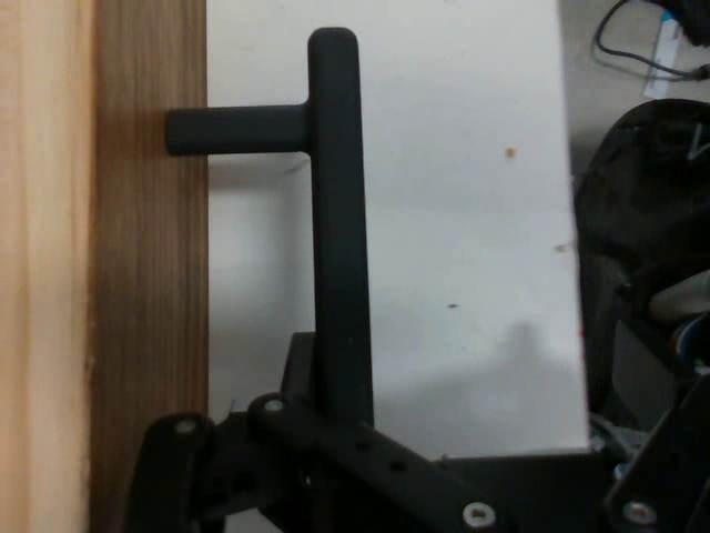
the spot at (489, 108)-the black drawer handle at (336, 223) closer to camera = the black drawer handle at (336, 223)
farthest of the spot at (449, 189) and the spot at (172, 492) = the spot at (449, 189)
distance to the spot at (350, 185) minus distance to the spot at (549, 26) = -9.8 cm
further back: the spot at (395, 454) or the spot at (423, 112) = the spot at (423, 112)
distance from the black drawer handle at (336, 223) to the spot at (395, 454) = 6.7 cm
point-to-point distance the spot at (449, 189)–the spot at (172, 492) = 17.1 cm
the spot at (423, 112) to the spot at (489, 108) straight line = 2.5 cm
